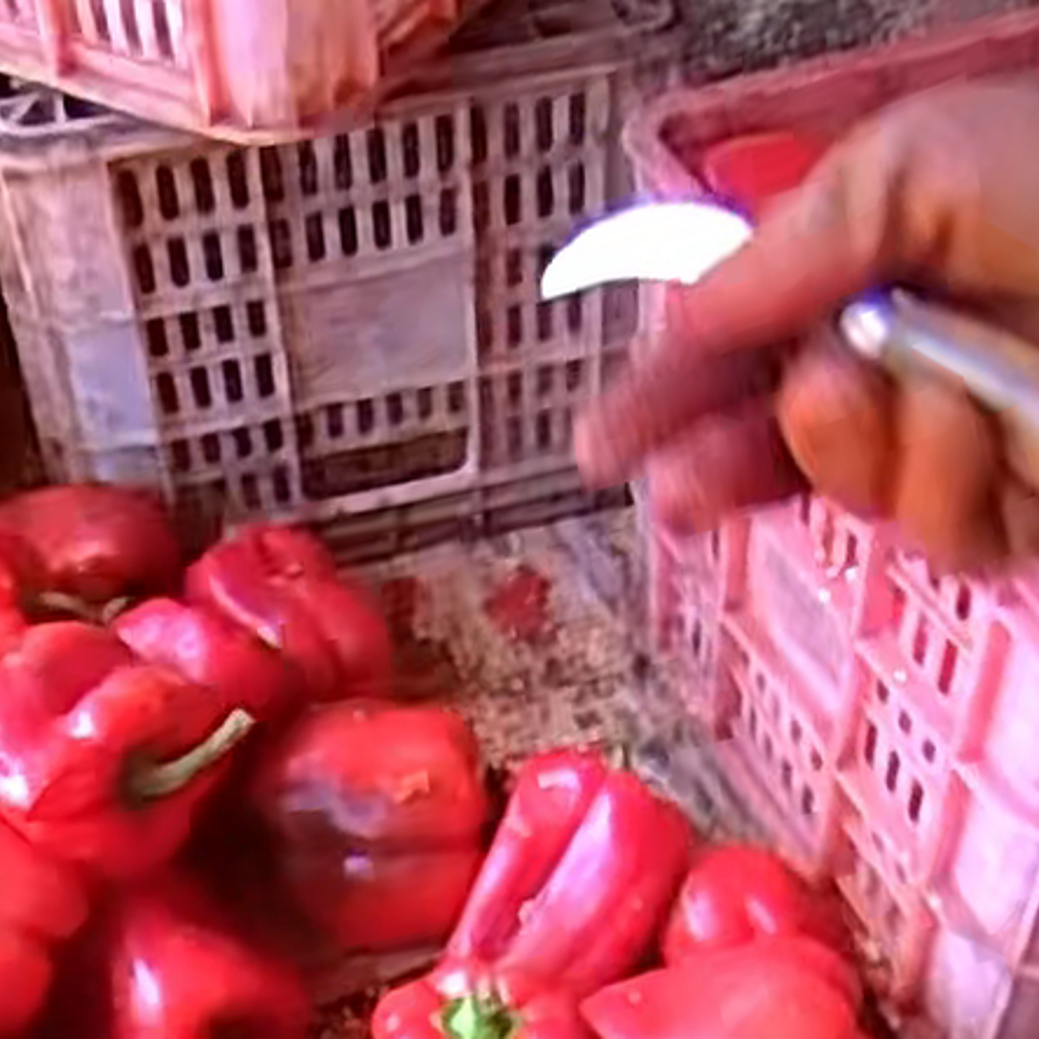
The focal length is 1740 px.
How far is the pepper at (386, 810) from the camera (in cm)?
79.2
